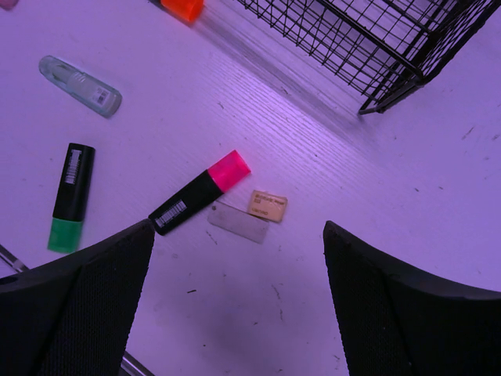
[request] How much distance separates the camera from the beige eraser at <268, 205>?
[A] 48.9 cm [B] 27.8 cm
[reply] B
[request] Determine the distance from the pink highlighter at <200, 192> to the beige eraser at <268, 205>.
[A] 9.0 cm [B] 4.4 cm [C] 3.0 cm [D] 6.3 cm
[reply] D
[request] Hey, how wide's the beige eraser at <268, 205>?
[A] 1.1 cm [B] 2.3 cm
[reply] B
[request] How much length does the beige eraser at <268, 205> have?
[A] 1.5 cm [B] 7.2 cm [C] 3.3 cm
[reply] C
